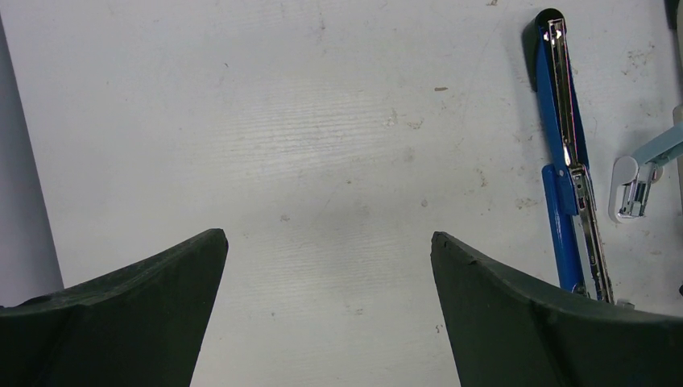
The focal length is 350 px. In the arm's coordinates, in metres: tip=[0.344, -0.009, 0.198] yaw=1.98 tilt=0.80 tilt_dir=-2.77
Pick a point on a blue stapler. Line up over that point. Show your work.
Blue stapler: pixel (570, 197)
Going straight down, the gripper lands at: (329, 198)
Offset right in the picture: about 0.223 m
Offset up in the picture: about 0.004 m
Picture right, in the arm's axes = (cos(yaw), sin(yaw)) = (cos(1.98), sin(1.98)) = (-0.398, 0.917)
Picture up, in the arm's axes = (-sin(yaw), cos(yaw)) = (-0.917, -0.398)
Move = offset right * picture right + offset up * picture up = 0.223 * (-0.398, 0.917) + 0.004 * (-0.917, -0.398) = (-0.092, 0.203) m
Goal = tip + move = (0.344, -0.009) + (-0.092, 0.203) = (0.252, 0.194) m
Length of the move = sqrt((-0.092)^2 + 0.203^2) = 0.223 m
Already lined up (within 0.02 m)? 0.223 >= 0.02, so no
